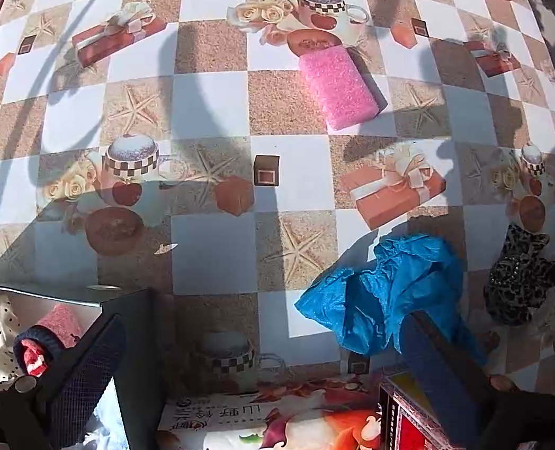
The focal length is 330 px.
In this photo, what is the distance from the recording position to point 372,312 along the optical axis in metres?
0.239

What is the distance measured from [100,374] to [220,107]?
228 mm

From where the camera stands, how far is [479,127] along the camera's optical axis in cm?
28.5

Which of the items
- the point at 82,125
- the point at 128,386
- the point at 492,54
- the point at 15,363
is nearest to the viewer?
the point at 128,386

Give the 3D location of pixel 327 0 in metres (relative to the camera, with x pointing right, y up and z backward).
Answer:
(0.055, 0.234, -0.278)

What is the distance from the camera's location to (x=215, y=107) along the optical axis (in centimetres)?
25.7

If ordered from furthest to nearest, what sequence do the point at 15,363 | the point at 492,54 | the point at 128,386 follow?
1. the point at 492,54
2. the point at 15,363
3. the point at 128,386

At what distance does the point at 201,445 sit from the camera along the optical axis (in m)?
0.172

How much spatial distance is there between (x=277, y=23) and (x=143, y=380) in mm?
321

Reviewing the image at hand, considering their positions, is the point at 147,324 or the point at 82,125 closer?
the point at 147,324

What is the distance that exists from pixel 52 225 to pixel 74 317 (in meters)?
0.083

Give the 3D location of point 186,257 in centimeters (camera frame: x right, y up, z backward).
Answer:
(-7.1, -2.6, -24.5)

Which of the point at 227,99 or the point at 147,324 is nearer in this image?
the point at 147,324

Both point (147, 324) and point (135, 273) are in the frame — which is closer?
point (147, 324)

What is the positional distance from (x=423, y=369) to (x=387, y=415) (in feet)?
0.535

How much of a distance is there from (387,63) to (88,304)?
12.44 inches

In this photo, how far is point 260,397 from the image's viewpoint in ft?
0.720

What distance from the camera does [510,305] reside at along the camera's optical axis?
0.833ft

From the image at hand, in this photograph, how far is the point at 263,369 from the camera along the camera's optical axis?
0.243 m

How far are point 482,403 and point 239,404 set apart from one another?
7.59 inches

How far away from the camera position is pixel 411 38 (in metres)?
0.285

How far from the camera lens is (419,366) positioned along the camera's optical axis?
91 mm

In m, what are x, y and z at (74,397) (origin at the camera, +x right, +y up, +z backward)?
(-0.054, -0.047, -0.066)
